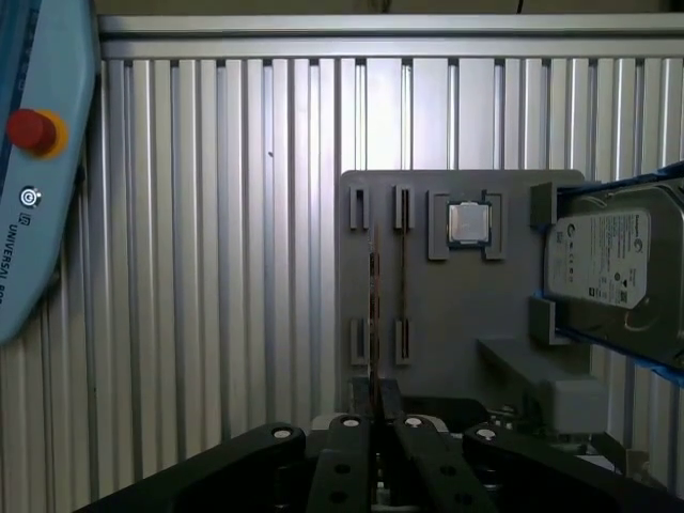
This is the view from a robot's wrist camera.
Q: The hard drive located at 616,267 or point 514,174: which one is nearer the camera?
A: Looks like the hard drive located at 616,267.
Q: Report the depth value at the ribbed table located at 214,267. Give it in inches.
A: Close to 14.3 inches.
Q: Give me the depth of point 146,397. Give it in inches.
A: The depth is 14.5 inches.
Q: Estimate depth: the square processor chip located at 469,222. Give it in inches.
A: 13.5 inches.
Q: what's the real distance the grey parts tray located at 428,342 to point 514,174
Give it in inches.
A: I'd say 6.2 inches.
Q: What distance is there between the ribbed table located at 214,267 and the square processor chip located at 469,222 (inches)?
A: Straight line: 8.6 inches.
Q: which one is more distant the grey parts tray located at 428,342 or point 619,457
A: The grey parts tray located at 428,342 is deeper.
